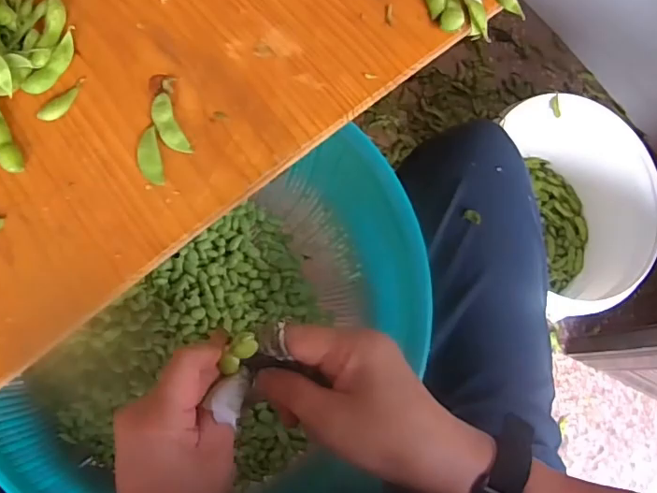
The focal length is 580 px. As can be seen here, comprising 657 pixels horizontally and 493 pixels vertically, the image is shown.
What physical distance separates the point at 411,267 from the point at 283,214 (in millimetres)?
198

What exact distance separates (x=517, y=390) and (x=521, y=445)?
7.60 inches

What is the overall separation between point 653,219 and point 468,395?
53.9 cm

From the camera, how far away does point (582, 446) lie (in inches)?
43.80

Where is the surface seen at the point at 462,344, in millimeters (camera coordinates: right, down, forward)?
(115, 84, 479)

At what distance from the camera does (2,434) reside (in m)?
0.42

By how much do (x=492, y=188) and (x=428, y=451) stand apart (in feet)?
0.94

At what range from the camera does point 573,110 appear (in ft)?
2.64

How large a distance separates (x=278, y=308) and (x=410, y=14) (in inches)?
12.70

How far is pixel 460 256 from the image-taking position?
49.1 centimetres

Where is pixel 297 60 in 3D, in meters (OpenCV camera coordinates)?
(-0.017, -0.108, 0.324)

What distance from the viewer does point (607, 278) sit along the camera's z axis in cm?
87.5

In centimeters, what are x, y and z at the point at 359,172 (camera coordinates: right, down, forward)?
(2.6, -6.2, 48.0)

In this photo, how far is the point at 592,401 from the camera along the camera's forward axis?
112.6cm

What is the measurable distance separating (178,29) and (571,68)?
48.78 inches

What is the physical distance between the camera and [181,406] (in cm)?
29.3

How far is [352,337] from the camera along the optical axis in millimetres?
311

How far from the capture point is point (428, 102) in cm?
121.2
